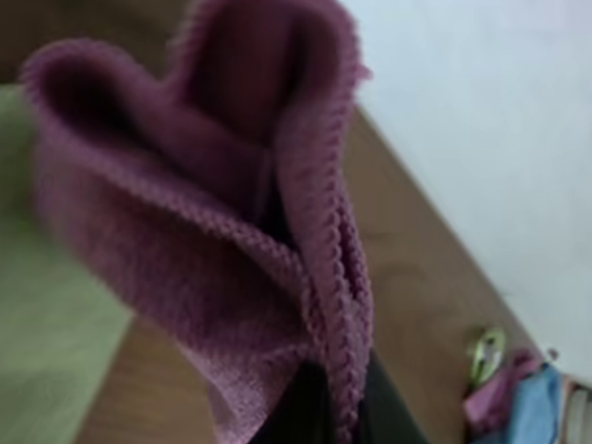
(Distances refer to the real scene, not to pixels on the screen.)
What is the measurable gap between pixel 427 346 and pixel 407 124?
0.239 m

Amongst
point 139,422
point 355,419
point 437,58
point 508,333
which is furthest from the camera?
point 508,333

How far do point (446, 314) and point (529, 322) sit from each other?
414mm

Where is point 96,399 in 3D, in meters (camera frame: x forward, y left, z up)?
(0.196, 0.087, -0.078)

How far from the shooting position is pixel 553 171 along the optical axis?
34.1 centimetres

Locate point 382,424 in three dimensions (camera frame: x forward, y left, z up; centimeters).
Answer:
(6.0, -1.2, -2.9)

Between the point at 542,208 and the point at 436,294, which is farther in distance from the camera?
the point at 436,294

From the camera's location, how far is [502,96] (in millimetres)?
281

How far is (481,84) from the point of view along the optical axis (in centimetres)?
27.8

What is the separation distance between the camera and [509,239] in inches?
18.93

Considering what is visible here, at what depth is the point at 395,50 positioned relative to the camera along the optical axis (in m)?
0.271

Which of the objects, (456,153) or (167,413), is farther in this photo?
(456,153)

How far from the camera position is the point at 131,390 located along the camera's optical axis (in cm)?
20.7

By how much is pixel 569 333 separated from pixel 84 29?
0.881 m

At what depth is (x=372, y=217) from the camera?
0.341 metres

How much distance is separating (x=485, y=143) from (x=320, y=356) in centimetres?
30.1

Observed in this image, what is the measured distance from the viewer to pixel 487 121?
0.308 metres

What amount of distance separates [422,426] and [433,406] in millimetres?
30

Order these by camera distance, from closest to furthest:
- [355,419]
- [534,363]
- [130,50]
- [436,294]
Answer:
[355,419]
[130,50]
[436,294]
[534,363]

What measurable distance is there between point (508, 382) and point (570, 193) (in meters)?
0.300

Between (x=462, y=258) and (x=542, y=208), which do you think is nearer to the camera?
(x=542, y=208)

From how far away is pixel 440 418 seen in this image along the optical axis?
48.4 centimetres

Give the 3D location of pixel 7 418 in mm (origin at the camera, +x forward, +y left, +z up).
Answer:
(138, 87, -59)
